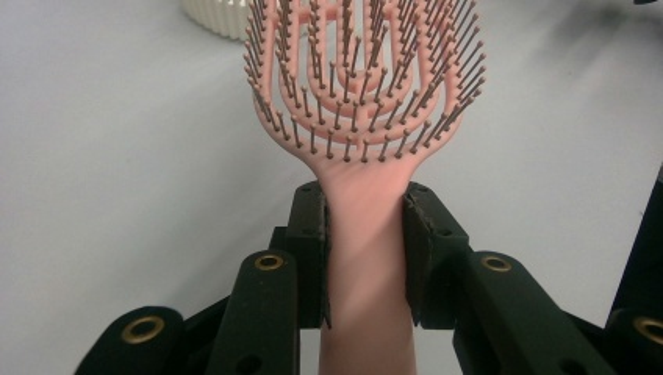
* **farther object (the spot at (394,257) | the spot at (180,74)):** the spot at (180,74)
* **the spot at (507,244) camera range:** 7.8 inches
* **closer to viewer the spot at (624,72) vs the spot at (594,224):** the spot at (594,224)
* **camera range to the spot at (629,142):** 9.9 inches
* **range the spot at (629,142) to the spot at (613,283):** 4.8 inches
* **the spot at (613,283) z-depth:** 7.7 inches
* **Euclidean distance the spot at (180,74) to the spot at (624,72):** 14.4 inches
